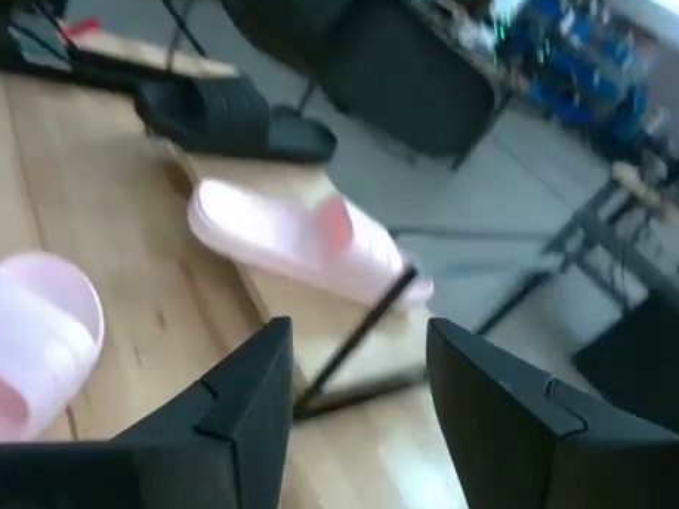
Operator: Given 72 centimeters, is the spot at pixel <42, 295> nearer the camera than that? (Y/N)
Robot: Y
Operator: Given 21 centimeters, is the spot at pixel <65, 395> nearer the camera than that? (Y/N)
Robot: N
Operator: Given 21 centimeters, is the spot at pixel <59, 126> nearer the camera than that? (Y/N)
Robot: N
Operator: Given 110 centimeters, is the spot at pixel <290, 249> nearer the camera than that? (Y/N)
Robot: Y
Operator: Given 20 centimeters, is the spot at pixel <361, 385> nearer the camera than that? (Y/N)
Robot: N
